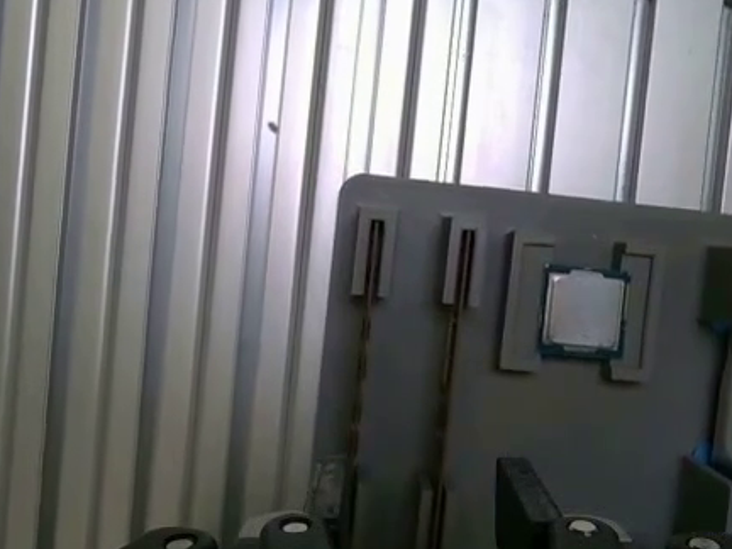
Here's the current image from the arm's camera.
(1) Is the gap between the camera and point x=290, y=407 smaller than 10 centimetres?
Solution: no
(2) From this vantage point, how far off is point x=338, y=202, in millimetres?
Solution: I'd say 286 millimetres.
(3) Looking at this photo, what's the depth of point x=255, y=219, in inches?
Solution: 11 inches or so.
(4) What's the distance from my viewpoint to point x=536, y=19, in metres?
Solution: 0.29 metres or so.
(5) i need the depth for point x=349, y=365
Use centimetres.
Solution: I'd estimate 29 centimetres.
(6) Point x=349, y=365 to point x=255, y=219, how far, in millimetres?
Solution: It's about 74 millimetres.
